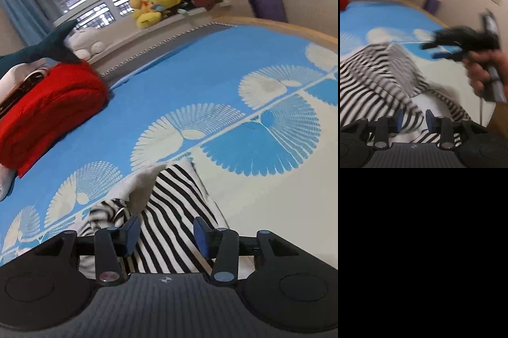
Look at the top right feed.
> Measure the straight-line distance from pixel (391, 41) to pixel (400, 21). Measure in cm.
32.5 cm
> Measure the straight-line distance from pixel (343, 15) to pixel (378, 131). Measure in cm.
75.6 cm
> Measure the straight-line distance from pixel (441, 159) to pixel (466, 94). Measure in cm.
50.0 cm
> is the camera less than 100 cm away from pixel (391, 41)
Yes
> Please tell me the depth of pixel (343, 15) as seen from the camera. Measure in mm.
470 mm
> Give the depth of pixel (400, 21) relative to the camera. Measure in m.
0.711 m
